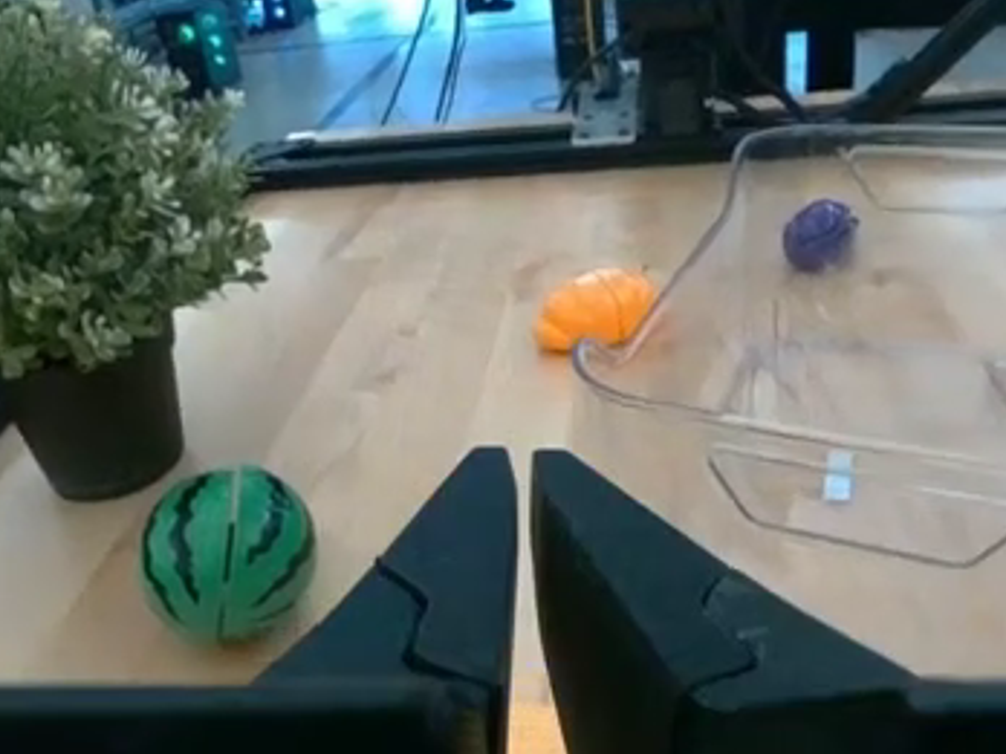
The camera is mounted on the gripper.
Query: From the camera's view, which side of the bushy potted plant should I push, left or right, to slide it toward the round green toy watermelon? Format: JSON
Result: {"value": "left"}
Query: Splitting the image down the middle, would the left piece hold less or more of the bushy potted plant than the right piece? Format: JSON
Result: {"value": "more"}
Query: If the camera pans right, does the round green toy watermelon leave the frame later or earlier than whatever is at the centre right now? Format: JSON
Result: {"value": "earlier"}
